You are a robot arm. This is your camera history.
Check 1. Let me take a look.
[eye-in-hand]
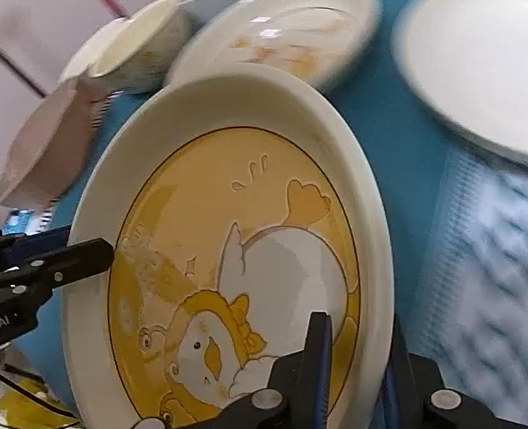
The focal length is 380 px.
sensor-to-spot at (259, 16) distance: 32.6 centimeters
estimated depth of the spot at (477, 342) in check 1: 13.5 centimeters
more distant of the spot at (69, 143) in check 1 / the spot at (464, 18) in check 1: The spot at (69, 143) in check 1
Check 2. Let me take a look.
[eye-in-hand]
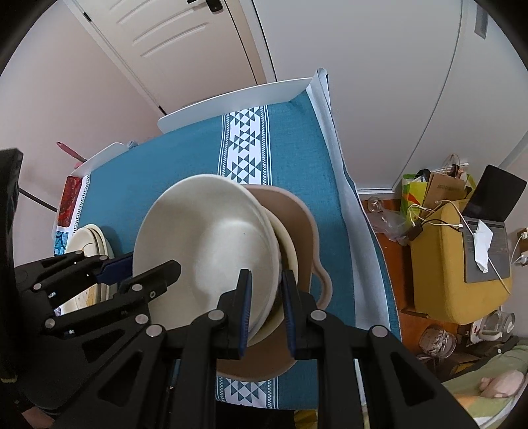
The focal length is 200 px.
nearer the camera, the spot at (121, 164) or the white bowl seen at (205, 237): The white bowl seen at (205, 237)
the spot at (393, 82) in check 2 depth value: 32.7 centimeters
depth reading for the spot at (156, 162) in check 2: 28.8 centimeters
